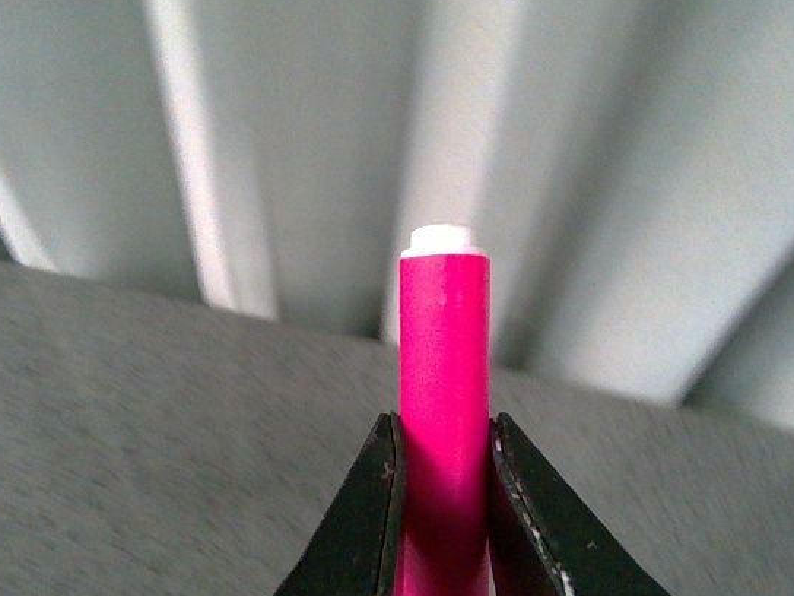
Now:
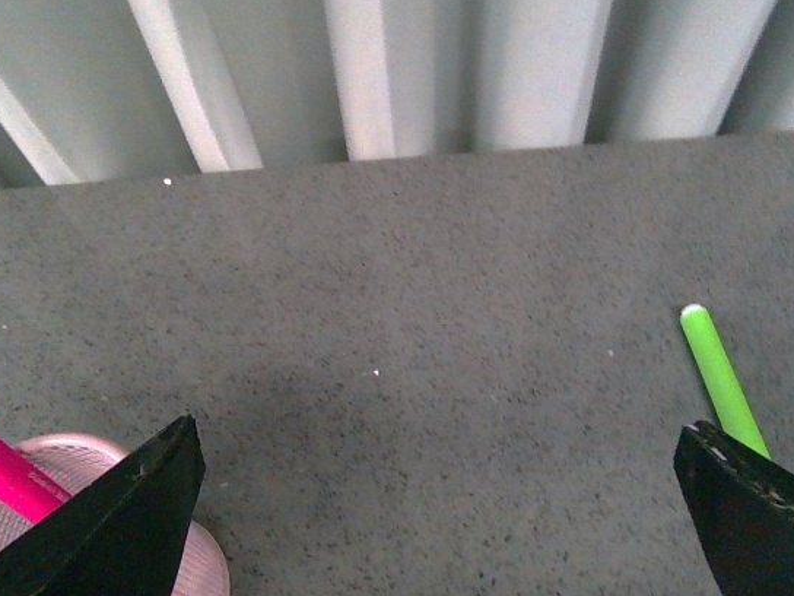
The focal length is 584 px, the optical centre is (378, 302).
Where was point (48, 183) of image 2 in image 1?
[18, 261]
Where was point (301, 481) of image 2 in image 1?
out of view
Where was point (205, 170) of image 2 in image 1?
[203, 299]
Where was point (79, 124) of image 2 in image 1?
[70, 210]
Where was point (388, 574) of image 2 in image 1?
out of view
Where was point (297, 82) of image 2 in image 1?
[345, 232]
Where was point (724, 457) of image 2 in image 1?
on the gripper
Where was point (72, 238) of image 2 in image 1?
[11, 347]
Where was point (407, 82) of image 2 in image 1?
hidden
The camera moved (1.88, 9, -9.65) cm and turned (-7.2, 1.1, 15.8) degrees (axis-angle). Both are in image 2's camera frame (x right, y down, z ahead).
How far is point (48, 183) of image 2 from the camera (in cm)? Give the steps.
Same point in image 1: (18, 261)
Lens distortion: small
Without the rotation = (18, 261) rotated by (7.2, -1.1, -15.8) degrees = (-7, 290)
Parallax in y = 290 - 183 = 107 px
Pixels from centre = 290 - 302 = -12 px
Depth = (focal length * move down - pixels from centre * move ahead) / parallax = (584 * 9 - (-12) * (-9.65)) / 107 = (5256 - 115.8) / 107 = 5140.2 / 107 = 48.0 cm
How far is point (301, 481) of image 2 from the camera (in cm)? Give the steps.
Same point in image 1: out of view, so can't triangulate
Depth by eye: about 30.5 cm
